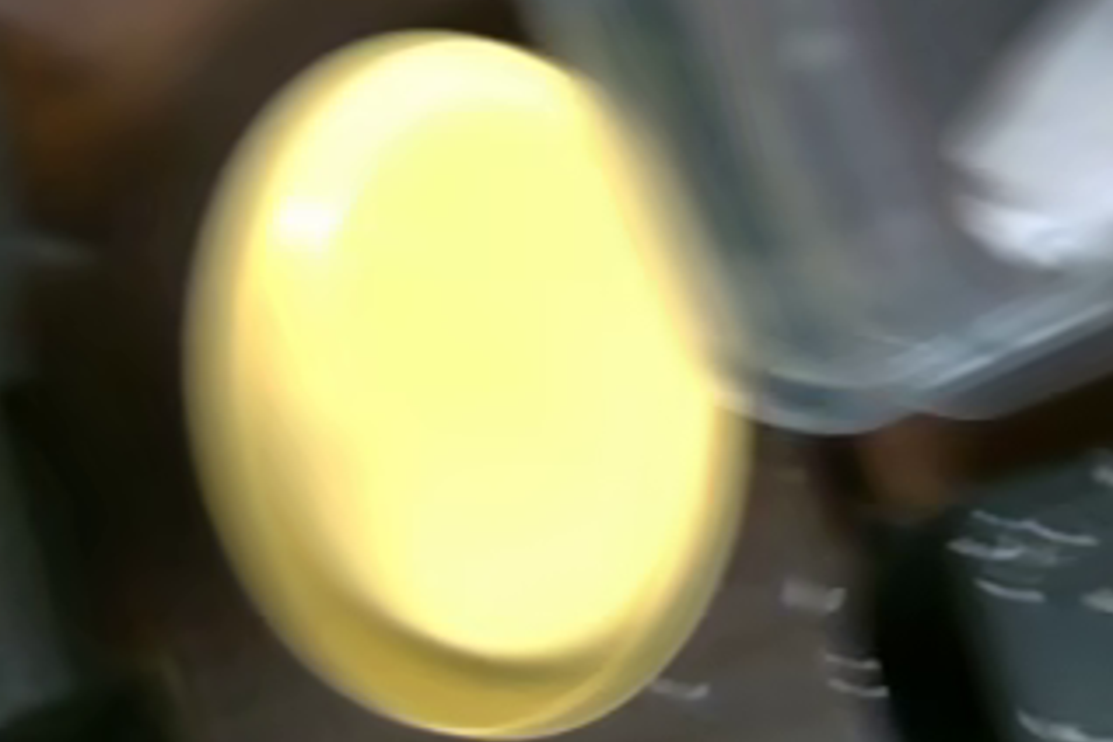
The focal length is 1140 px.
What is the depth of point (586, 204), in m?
0.294
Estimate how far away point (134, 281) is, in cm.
40.7
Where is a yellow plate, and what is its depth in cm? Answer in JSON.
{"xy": [470, 432], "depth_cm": 32.3}
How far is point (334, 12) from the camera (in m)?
0.343
